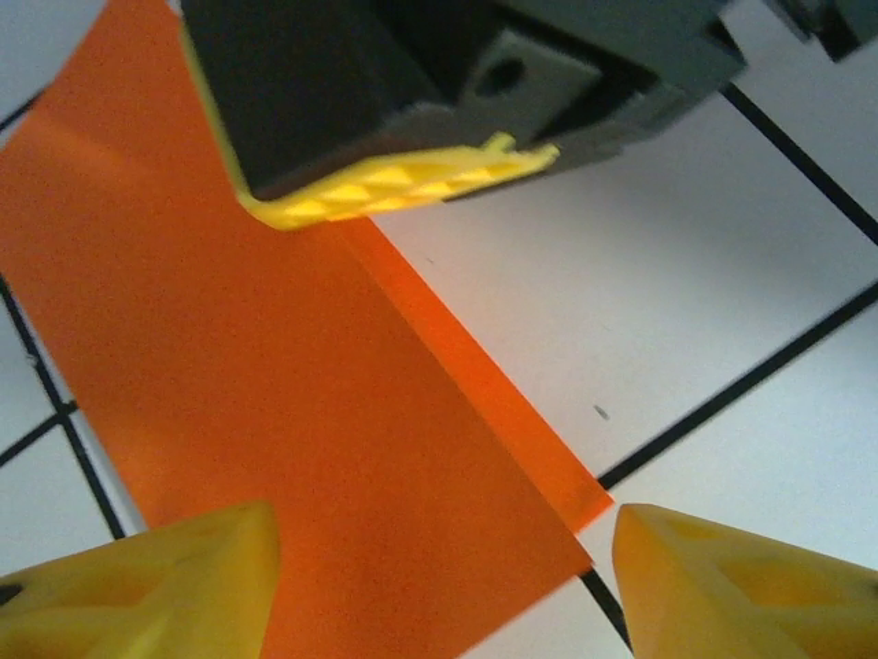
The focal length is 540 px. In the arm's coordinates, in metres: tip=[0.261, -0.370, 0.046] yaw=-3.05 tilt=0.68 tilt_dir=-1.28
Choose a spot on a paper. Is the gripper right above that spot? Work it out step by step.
Paper: pixel (275, 398)
Going straight down, the gripper lands at: (467, 506)
Error right in the picture ≈ -0.052 m
Error up in the picture ≈ 0.026 m
Picture right, in the arm's axes = (cos(yaw), sin(yaw)) = (cos(-3.05), sin(-3.05)) = (-0.996, -0.091)
Picture up, in the arm's axes = (-sin(yaw), cos(yaw)) = (0.091, -0.996)
Move = error right × picture right + error up × picture up = -0.052 × (-0.996, -0.091) + 0.026 × (0.091, -0.996) = (0.054, -0.021) m
Target = tip + move = (0.261, -0.370) + (0.054, -0.021) = (0.315, -0.391) m
Length of the move = √(0.054² + (-0.021)²) = 0.058 m
Lined up (within 0.02 m)? 0.058 ≥ 0.02, so no
